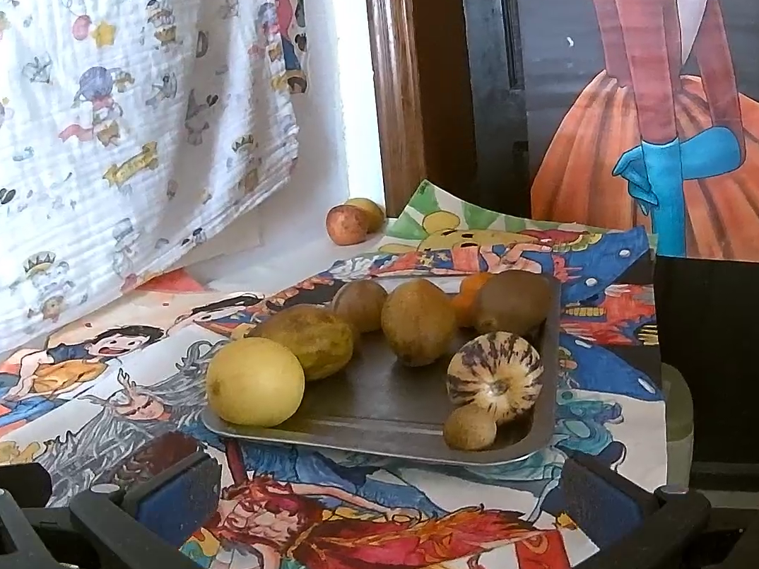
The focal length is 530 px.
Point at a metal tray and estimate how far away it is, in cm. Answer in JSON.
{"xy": [381, 406], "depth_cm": 32.4}
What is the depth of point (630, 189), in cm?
88.6
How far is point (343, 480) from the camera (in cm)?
26.1
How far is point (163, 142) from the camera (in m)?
0.513
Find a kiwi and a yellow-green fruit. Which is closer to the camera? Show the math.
Kiwi: pixel (515, 301), depth ~ 37.1 cm
Yellow-green fruit: pixel (256, 381), depth ~ 28.7 cm
Depths: 28.7 < 37.1
Answer: yellow-green fruit
